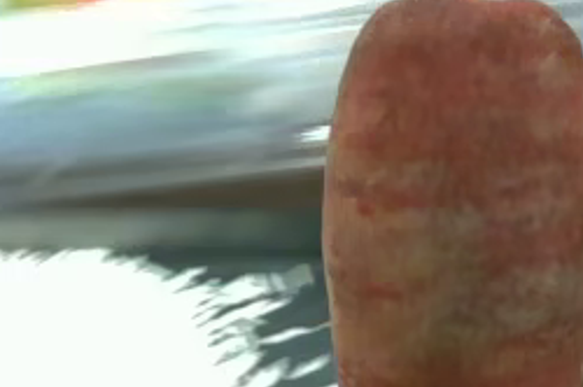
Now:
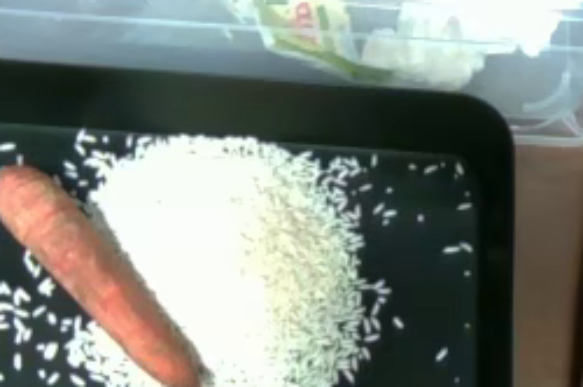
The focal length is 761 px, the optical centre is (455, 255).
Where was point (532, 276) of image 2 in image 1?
hidden
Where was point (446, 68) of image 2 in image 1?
out of view
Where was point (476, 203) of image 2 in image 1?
hidden
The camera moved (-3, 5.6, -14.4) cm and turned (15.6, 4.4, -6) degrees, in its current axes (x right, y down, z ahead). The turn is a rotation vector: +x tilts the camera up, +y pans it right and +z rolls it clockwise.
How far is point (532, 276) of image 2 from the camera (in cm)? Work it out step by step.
Match in image 1: hidden, so can't triangulate
Depth by eye: about 34.8 cm
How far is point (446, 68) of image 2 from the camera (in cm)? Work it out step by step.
Match in image 1: out of view, so can't triangulate
Depth by eye: about 32.9 cm
